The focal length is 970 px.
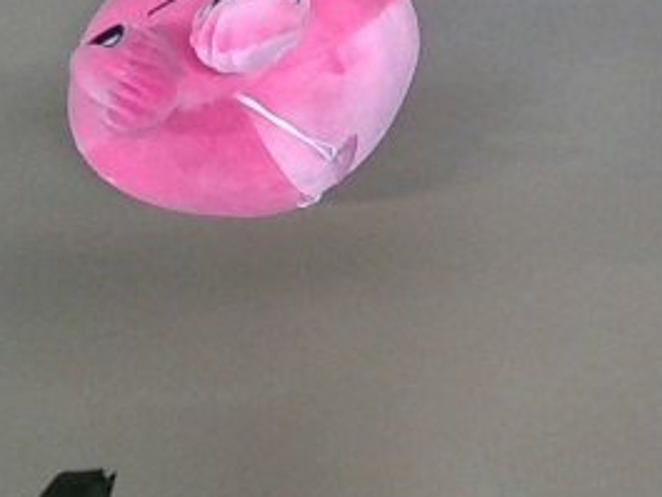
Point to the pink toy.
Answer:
(246, 78)

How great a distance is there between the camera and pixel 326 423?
2.197 ft

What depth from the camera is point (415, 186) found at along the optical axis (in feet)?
2.00

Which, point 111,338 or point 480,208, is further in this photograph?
point 111,338

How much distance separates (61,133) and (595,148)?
0.34 metres

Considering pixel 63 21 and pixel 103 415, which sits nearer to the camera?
pixel 63 21

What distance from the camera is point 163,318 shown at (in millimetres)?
658

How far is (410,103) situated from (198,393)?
24.1 centimetres

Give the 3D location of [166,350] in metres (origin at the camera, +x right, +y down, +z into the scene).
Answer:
(-0.106, 0.065, 0.665)

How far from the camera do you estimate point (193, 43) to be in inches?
16.40

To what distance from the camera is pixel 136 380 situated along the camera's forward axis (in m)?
0.68

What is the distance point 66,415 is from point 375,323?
0.22 metres

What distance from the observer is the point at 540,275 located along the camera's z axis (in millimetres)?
620

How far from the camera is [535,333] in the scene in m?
0.63

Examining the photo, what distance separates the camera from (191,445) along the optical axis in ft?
2.25

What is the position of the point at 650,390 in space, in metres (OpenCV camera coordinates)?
(0.213, 0.095, 0.637)

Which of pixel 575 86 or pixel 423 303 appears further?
pixel 423 303

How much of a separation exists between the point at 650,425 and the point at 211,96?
38.1 centimetres
